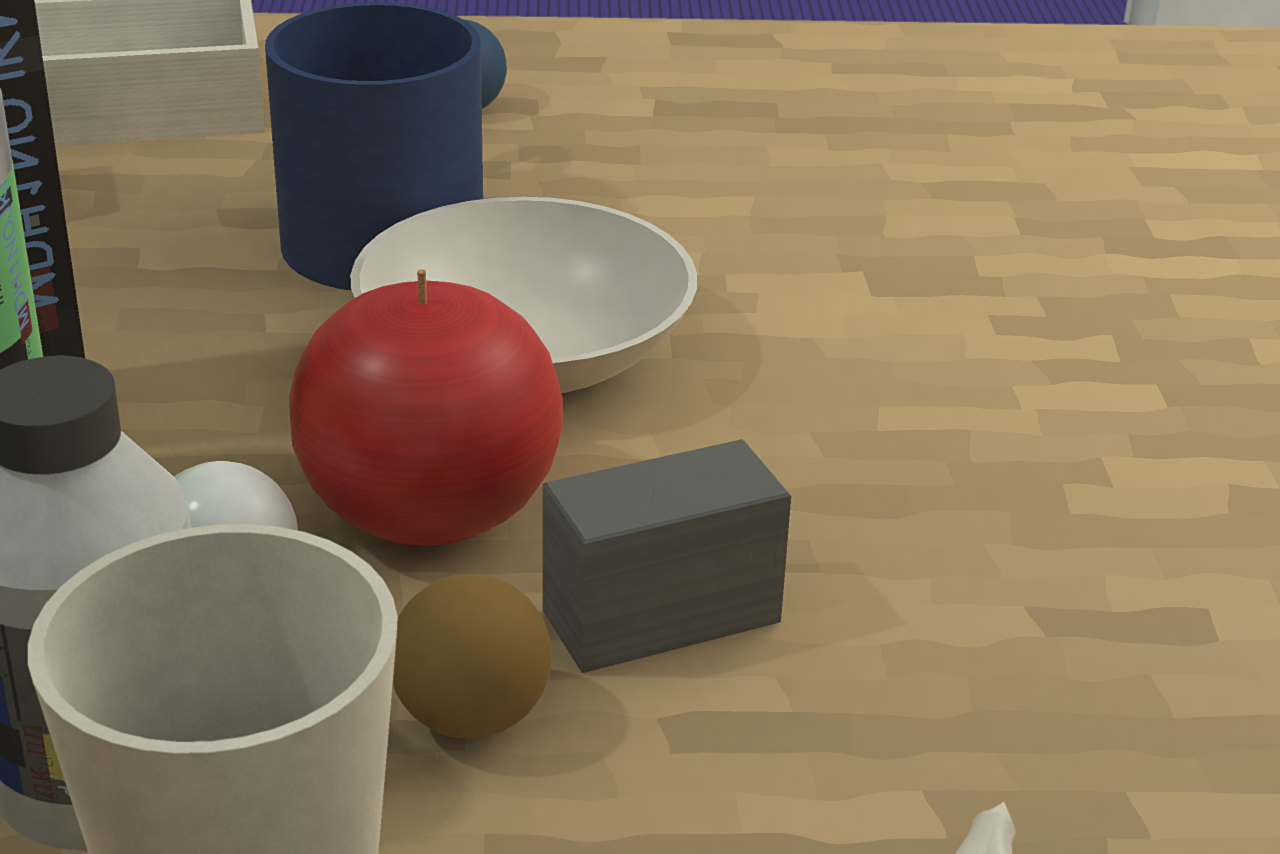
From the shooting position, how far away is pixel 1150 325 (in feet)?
2.398

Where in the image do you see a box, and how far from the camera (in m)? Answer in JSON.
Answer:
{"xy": [663, 553], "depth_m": 0.548}

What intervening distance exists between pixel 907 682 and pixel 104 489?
22.7cm

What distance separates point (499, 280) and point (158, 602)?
312 millimetres

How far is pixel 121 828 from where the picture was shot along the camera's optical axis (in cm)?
39.4

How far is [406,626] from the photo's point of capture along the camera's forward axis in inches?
20.44

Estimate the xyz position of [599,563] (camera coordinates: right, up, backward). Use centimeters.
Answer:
(-1.1, -3.6, -54.0)

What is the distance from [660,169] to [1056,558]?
28.6 centimetres

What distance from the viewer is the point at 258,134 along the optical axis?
0.845m

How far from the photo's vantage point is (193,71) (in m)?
0.826

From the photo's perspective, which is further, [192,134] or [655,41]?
[655,41]

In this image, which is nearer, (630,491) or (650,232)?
(630,491)

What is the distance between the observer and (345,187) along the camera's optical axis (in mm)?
714

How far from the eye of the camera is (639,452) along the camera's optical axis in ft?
2.141

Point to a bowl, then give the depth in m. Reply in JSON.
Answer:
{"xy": [549, 274], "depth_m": 0.730}

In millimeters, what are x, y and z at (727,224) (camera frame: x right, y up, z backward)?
(34, 79, -788)

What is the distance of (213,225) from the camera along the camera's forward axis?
0.776 meters

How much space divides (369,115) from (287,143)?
3.8 cm

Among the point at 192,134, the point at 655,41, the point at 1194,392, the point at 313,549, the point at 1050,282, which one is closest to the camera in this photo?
the point at 313,549
